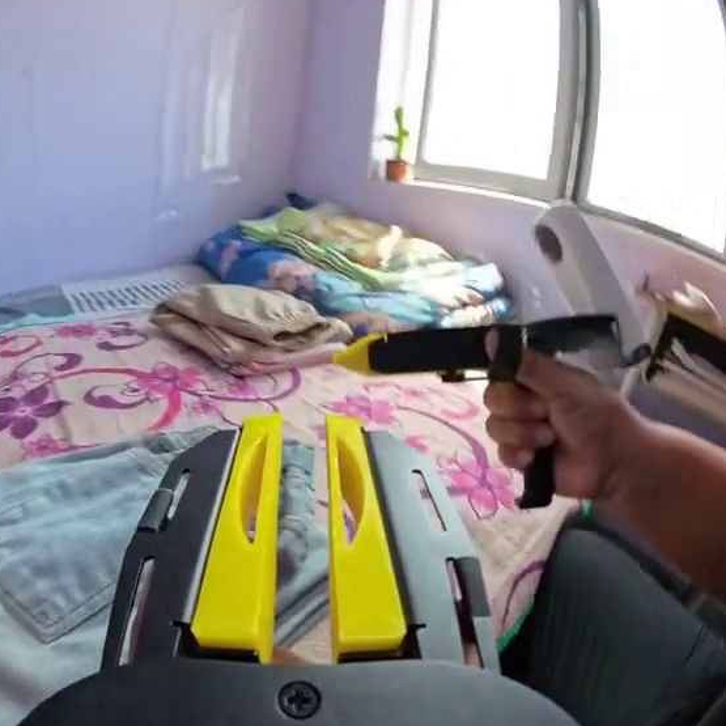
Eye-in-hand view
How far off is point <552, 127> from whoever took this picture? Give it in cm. 116.4 centimetres
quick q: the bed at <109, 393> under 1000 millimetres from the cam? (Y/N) Y
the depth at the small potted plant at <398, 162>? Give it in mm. 1533 millimetres
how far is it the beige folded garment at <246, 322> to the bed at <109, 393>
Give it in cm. 29.1 centimetres
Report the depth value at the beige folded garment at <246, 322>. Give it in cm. 69.5 centimetres
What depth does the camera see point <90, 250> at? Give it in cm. 123.7 centimetres
